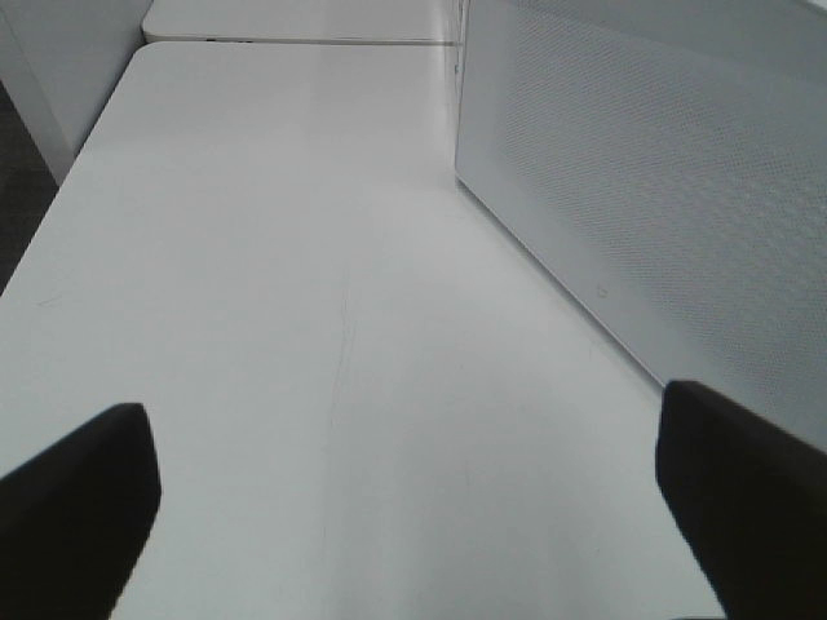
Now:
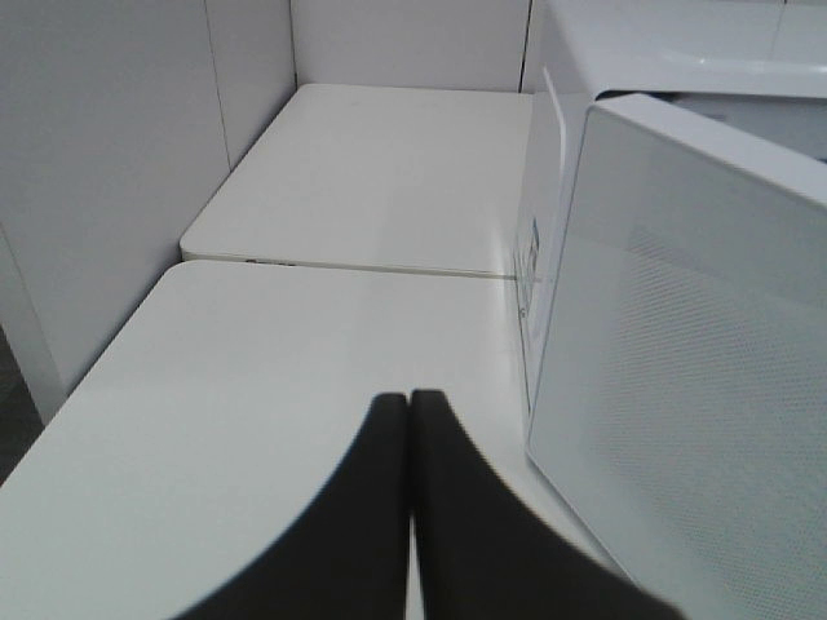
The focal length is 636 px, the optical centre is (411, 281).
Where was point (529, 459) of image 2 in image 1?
[458, 180]
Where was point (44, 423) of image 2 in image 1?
[58, 183]
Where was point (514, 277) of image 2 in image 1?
[452, 42]
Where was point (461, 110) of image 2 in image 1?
out of view
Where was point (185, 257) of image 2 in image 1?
[149, 40]
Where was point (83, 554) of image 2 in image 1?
[120, 259]
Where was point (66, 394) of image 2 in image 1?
[74, 155]
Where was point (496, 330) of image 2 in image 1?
[435, 87]
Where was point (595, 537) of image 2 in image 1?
[505, 226]
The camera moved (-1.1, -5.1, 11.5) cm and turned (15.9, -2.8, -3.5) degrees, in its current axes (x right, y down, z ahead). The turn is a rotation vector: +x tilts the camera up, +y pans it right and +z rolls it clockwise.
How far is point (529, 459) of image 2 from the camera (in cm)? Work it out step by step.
In image 1: (458, 180)
Lens distortion: small
With the camera's turn undone = (458, 180) rotated by (-15.9, 2.8, 3.5) degrees = (490, 362)
Shift in y = 362 - 459 = -97 px
Pixels from centre = 362 - 281 = 81 px
Depth = (focal length × move down - pixels from centre × move ahead) / shift = (636 × (-5.1) - 81 × 11.5) / (-97) = (-3243.6 - 931.5) / (-97) = -4175.1 / (-97) = 43.0 cm
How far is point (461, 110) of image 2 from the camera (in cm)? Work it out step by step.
In image 1: out of view, so can't triangulate
Estimated depth ≈ 101.2 cm
